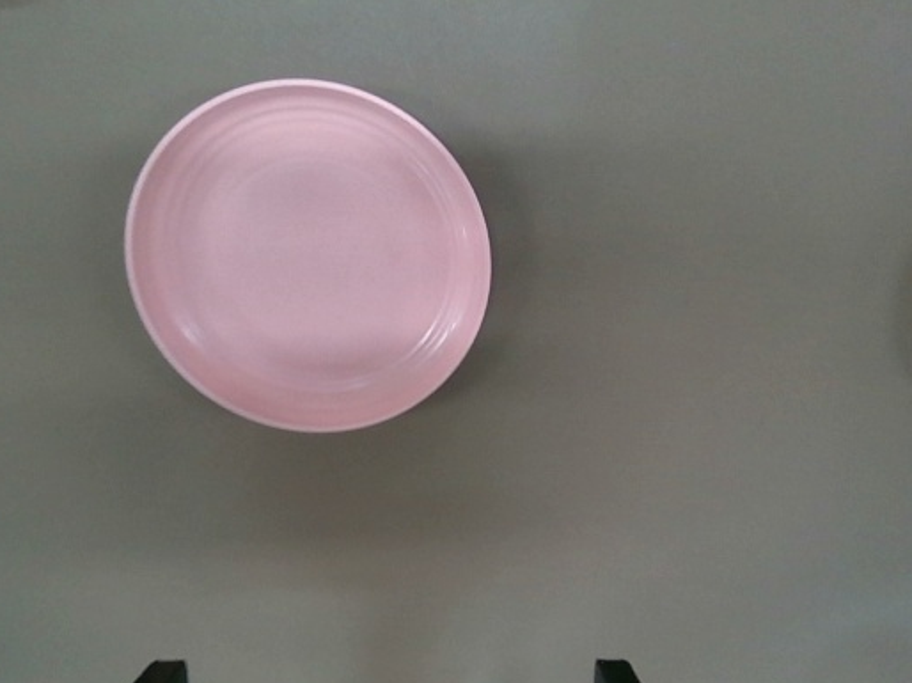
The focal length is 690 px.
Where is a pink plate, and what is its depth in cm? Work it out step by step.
Pixel: (307, 240)
Opposite edges: (126, 255), (488, 255)
Size in the image = 488 - 126 = 362 px
Physical size ≈ 19.5 cm
Distance from the camera = focal length * physical size / size in the image = 690 * 19.5 / 362 = 37.2 cm
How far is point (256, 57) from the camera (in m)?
0.347
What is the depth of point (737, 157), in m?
0.385
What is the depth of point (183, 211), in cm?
37.4
